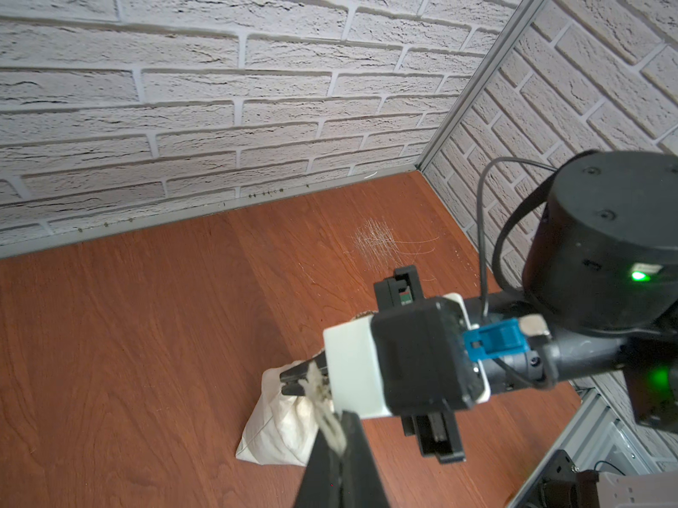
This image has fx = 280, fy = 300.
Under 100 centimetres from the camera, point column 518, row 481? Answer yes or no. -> yes
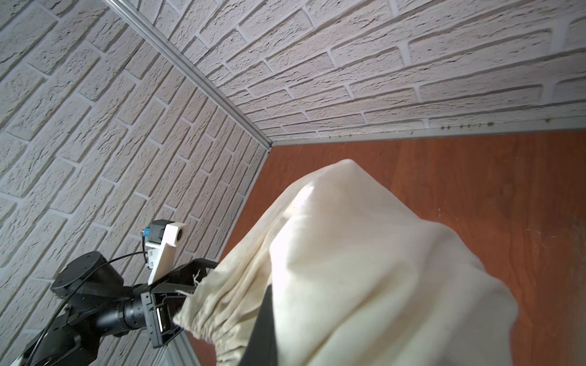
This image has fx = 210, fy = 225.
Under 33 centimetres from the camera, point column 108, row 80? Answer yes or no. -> no
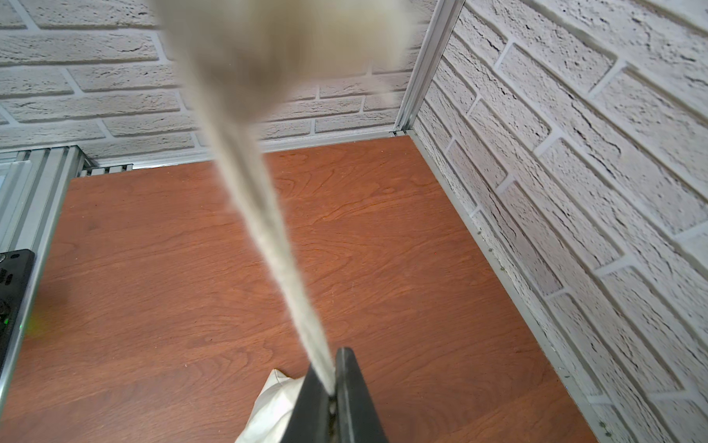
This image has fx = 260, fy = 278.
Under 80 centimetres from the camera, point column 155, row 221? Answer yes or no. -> yes
